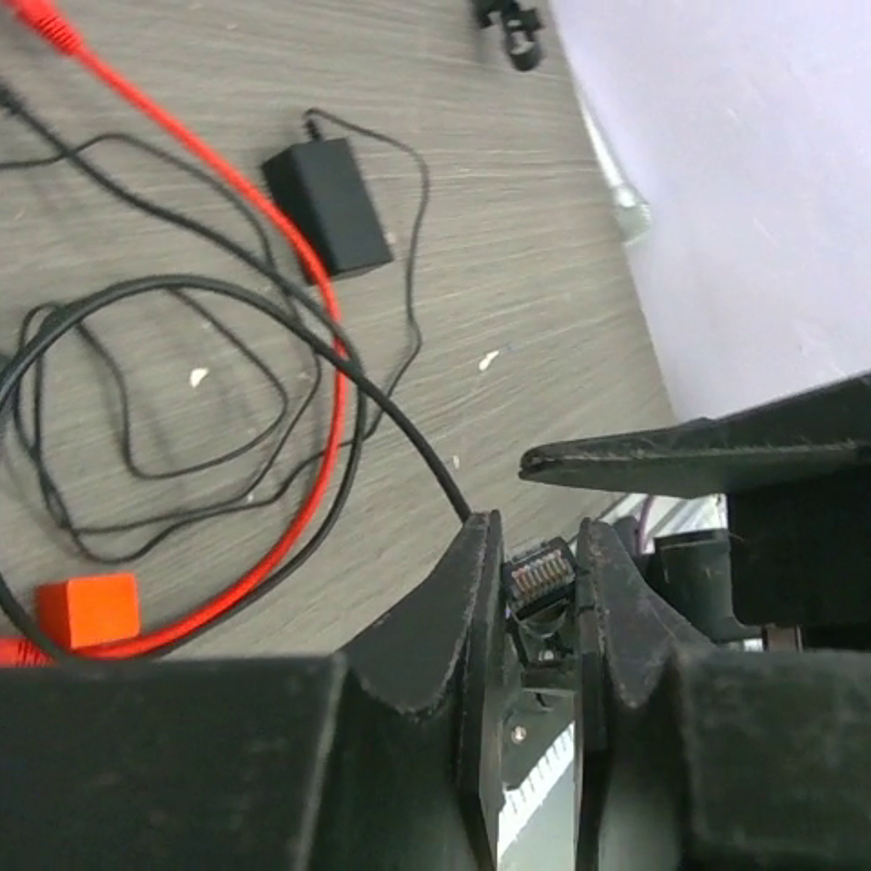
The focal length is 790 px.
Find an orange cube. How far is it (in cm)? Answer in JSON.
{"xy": [86, 606], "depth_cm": 28.6}
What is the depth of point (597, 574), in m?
0.110
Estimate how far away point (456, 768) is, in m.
0.071
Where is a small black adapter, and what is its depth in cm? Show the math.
Pixel: (314, 182)
Edges: (300, 144), (351, 275)
Size in the image = √((351 - 300)² + (275 - 144)²) = 141 px
True size ≈ 7.2 cm
Distance = focal length · true size / size in the image = 790 · 7.2 / 141 = 40.3 cm
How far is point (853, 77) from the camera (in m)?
0.689
